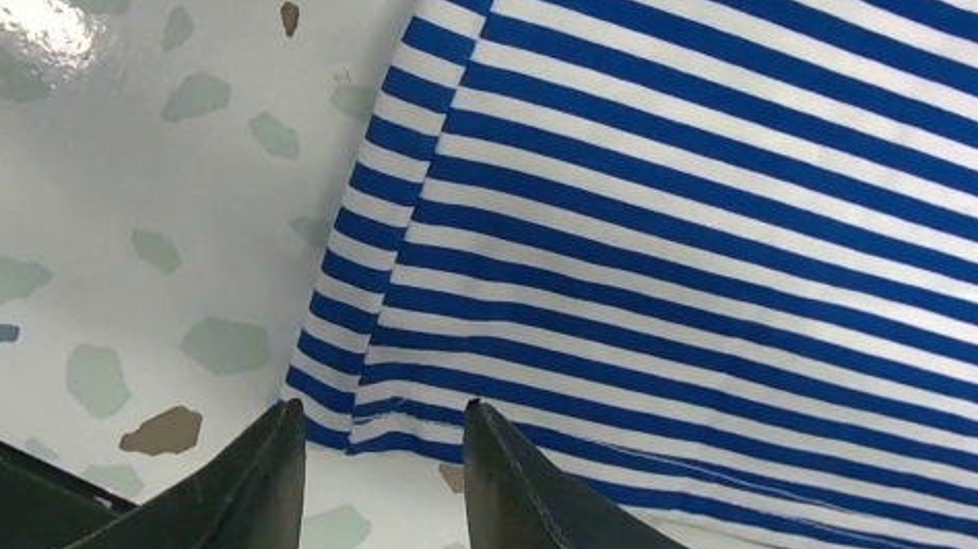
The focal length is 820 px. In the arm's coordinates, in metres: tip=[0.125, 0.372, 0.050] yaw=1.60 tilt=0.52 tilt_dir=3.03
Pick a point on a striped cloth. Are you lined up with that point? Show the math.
Striped cloth: pixel (688, 205)
Spot straight below the gripper: (370, 344)
Error right in the picture ≈ 0.071 m
Error up in the picture ≈ 0.031 m
Picture right, in the arm's axes = (cos(yaw), sin(yaw)) = (cos(1.60), sin(1.60)) = (-0.029, 1.000)
Picture up, in the arm's axes = (-sin(yaw), cos(yaw)) = (-1.000, -0.029)
Move = error right × picture right + error up × picture up = 0.071 × (-0.029, 1.000) + 0.031 × (-1.000, -0.029) = (-0.033, 0.070) m
New position = tip + move = (0.125, 0.372) + (-0.033, 0.070) = (0.092, 0.442) m
Distance to move = √((-0.033)² + 0.070²) = 0.077 m
Lined up (within 0.02 m)? 0.077 ≥ 0.02, so no
